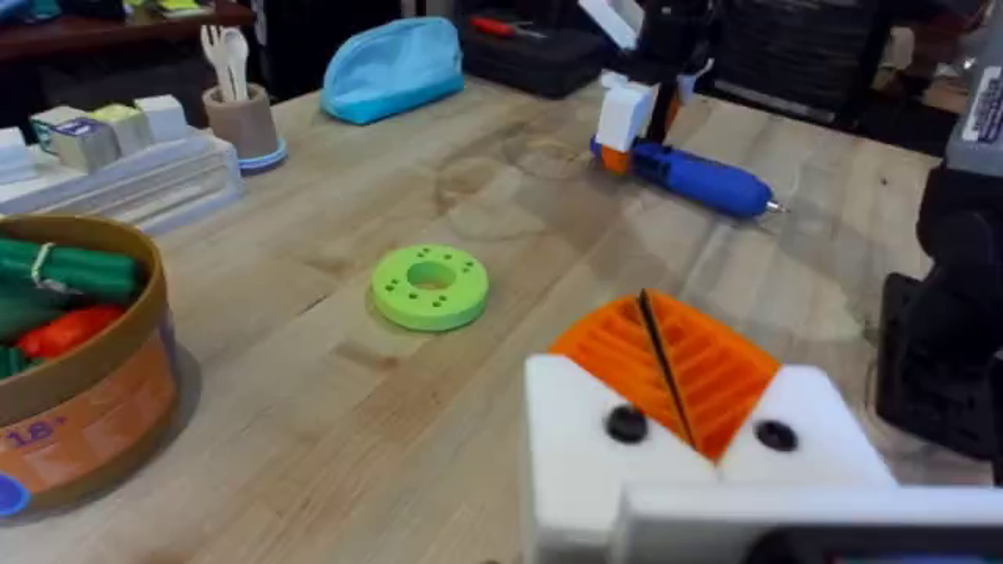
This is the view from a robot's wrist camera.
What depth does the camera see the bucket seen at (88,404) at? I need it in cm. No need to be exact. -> 26 centimetres.
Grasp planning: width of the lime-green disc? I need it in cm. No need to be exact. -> 9 centimetres.
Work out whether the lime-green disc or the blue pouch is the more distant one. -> The blue pouch.
